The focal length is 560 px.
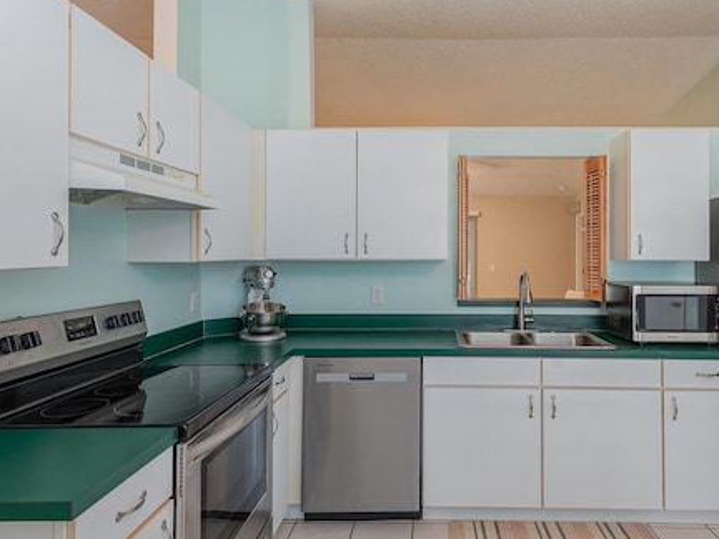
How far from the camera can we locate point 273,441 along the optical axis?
254 centimetres

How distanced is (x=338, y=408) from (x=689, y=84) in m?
3.87

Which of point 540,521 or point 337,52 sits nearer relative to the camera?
point 540,521

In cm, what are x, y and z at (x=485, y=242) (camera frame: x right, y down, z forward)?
(76, -17, 327)

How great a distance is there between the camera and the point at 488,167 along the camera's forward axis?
129 inches

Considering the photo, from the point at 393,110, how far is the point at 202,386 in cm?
370

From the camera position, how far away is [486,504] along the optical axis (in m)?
2.72

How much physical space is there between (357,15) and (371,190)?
3.70ft

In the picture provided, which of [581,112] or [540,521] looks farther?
[581,112]

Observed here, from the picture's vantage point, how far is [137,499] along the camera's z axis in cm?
144

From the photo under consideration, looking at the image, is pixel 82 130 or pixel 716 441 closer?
pixel 82 130

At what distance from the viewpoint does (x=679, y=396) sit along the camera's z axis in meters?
2.56

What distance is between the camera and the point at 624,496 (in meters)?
2.62

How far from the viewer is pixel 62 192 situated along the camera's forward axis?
1625mm

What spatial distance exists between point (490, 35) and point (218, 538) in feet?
10.4

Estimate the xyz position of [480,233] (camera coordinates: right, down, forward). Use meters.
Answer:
(0.73, -0.22, 3.27)

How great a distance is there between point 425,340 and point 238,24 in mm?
2035

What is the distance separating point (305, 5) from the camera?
3141mm

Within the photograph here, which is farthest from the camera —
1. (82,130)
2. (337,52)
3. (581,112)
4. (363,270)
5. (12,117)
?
(581,112)

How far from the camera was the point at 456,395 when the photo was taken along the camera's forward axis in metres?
2.73

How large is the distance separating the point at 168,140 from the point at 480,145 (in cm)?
183

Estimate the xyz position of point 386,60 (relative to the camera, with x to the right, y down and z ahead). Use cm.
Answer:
(22, -159, 416)

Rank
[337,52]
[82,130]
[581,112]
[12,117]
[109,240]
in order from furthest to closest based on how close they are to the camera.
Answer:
[581,112] > [337,52] > [109,240] > [82,130] > [12,117]
